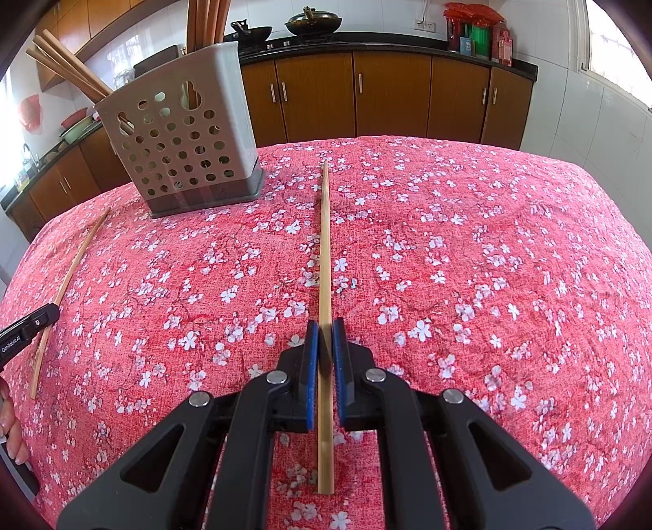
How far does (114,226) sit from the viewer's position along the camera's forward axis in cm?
22.4

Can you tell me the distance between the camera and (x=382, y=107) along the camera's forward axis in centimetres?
113.2

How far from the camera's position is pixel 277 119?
45.98 inches

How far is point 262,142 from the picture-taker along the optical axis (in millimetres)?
1268

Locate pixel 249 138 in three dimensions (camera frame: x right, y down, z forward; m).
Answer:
(-0.069, -0.115, 0.201)

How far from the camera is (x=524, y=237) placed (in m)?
0.166

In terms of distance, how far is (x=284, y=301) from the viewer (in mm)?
145

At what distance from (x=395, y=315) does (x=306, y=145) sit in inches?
9.56

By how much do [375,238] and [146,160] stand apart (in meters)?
0.214

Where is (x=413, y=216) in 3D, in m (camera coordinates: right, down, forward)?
(0.069, -0.039, 0.189)

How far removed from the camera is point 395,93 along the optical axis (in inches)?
41.96

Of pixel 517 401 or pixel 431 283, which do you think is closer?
pixel 517 401

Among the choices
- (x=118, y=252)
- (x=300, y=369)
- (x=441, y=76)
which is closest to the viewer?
(x=300, y=369)

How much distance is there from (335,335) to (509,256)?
5.80 inches

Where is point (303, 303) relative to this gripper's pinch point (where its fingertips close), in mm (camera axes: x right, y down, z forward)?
(-14, -14, 14)

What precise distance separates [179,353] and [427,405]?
0.133m

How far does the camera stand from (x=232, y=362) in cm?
12.2

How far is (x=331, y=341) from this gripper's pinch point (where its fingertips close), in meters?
0.008

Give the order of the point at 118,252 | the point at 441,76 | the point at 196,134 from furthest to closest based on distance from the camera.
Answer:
the point at 441,76, the point at 118,252, the point at 196,134

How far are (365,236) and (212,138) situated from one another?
145 mm

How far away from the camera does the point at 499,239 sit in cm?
16.7

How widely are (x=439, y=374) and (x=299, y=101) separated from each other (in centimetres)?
135.3

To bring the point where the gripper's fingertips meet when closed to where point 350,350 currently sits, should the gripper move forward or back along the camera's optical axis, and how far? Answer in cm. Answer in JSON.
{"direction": "back", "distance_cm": 3.3}

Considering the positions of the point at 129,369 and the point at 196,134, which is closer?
the point at 129,369

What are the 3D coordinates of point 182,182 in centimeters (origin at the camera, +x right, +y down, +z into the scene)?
(-13.3, -7.7, 19.8)

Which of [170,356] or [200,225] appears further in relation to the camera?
[200,225]

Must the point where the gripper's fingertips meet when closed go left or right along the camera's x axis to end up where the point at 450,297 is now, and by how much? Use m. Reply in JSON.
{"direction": "right", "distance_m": 0.074}
